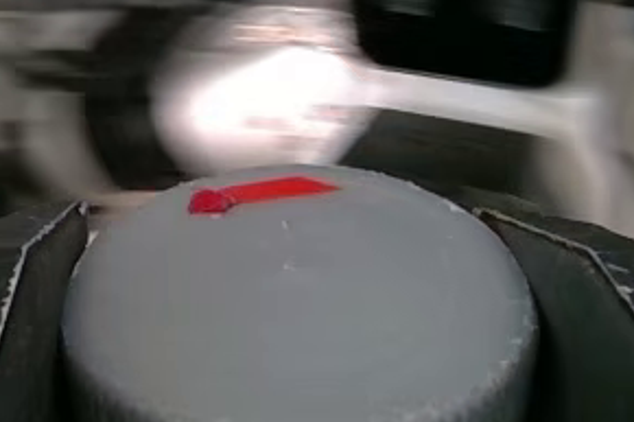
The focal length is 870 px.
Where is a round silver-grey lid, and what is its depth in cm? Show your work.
Pixel: (300, 342)
Opposite edges: (66, 347), (534, 347)
Apparent size = 534 − 66 = 468 px
Physical size ≈ 4.2 cm
Distance = focal length × physical size ÷ apparent size = 870 × 4.2 ÷ 468 = 7.8 cm
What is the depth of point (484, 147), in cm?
15.3
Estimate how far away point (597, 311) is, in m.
0.074
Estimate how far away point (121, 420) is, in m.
0.073
